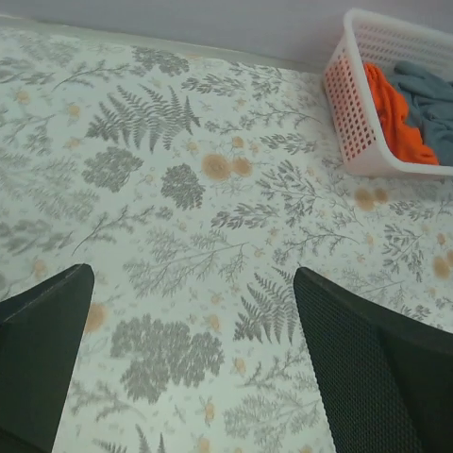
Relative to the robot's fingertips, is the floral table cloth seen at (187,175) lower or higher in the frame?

The floral table cloth seen at (187,175) is higher in the frame.

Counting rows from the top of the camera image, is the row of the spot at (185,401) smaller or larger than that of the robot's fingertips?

The row number is larger for the spot at (185,401).

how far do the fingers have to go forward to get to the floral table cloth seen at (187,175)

Something like 278 millimeters.

